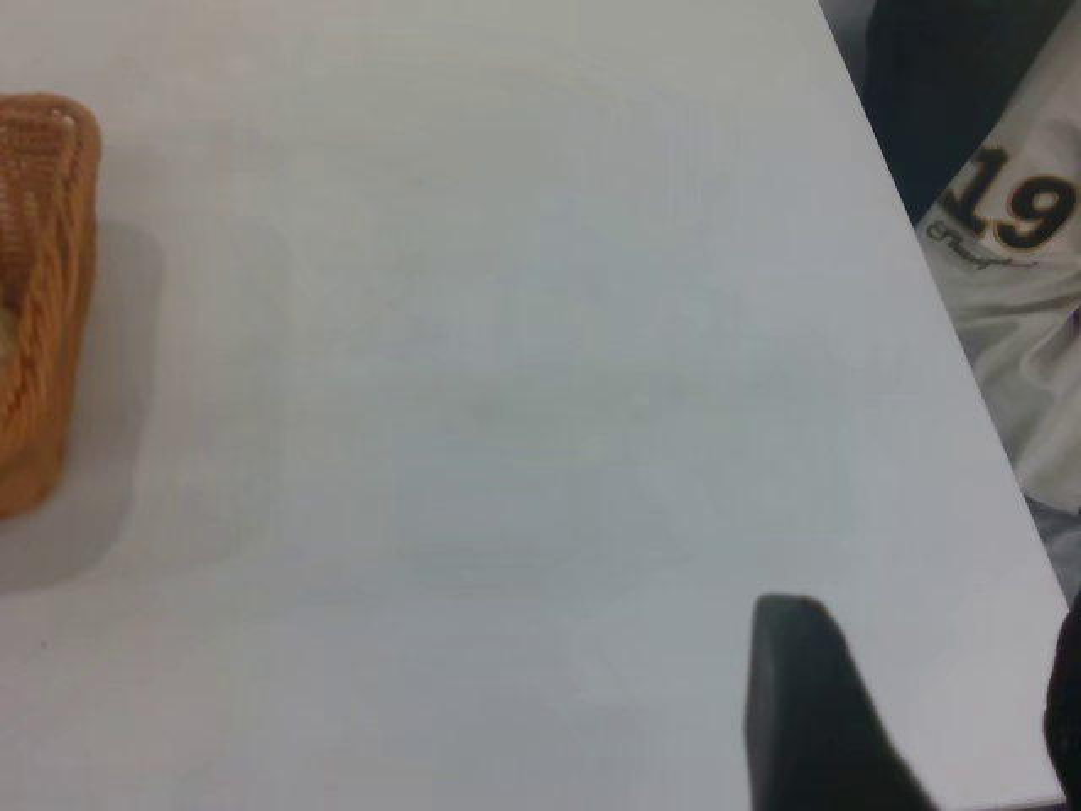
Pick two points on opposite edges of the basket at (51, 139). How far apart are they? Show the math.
Actual size: about 17.8 cm
Edges: (50, 95), (50, 492)
Size in the image = 492 - 95 = 397 px
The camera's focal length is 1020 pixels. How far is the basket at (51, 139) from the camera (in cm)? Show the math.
Distance from the camera = focal length * actual size / size in the image = 1020 * 17.8 / 397 = 45.7 cm
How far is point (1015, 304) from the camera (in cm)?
64.2
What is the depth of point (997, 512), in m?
0.481
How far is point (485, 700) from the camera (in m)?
0.420
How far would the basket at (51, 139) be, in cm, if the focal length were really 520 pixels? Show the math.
Distance from the camera = focal length * actual size / size in the image = 520 * 17.8 / 397 = 23.3 cm
